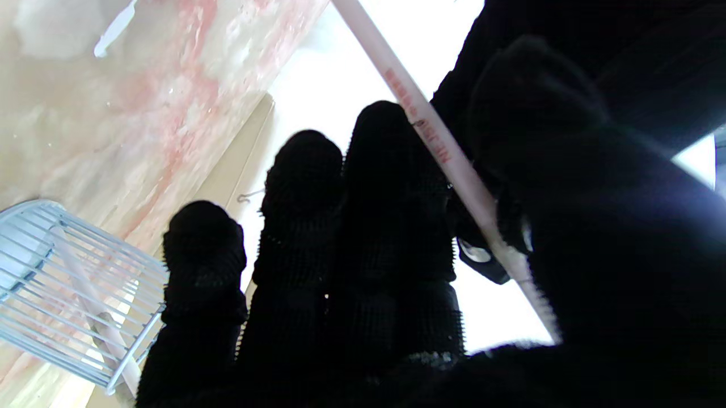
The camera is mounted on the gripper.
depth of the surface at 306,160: 80mm
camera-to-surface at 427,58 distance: 704mm
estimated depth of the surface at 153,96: 247mm
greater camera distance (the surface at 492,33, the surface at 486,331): the surface at 486,331
